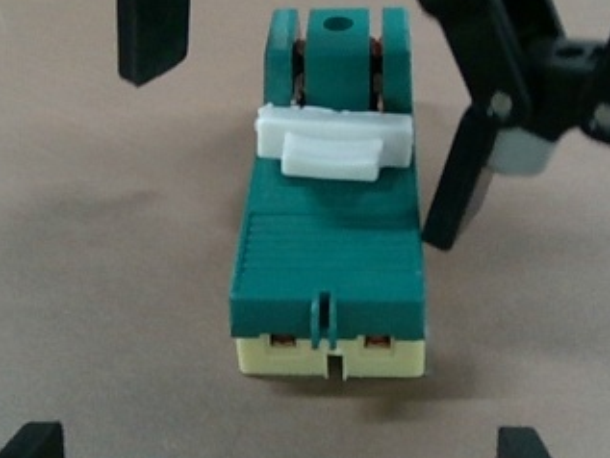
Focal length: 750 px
* **the surface at x=458, y=133 observed depth:** 6.0 in
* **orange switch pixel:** Not visible
* **white lever (x, y):** x=328, y=147
